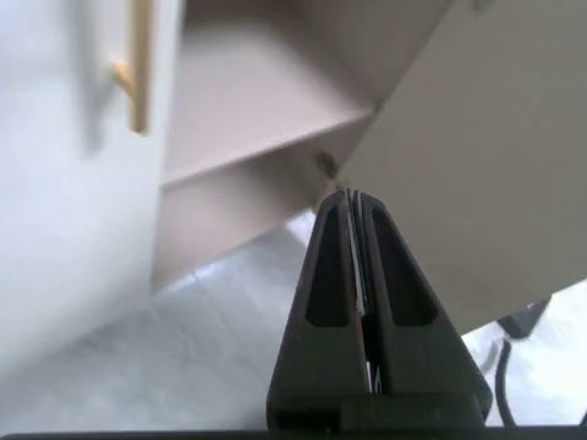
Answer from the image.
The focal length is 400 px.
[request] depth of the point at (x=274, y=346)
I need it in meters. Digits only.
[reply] 0.817
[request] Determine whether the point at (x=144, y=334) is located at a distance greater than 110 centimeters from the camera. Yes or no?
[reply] No.
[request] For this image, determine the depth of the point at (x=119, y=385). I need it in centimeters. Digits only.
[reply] 67.4
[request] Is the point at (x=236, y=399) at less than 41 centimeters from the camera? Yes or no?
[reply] No.
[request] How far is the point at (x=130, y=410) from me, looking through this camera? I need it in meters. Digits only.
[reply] 0.667
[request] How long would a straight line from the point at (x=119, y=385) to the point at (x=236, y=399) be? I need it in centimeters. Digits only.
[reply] 20.5
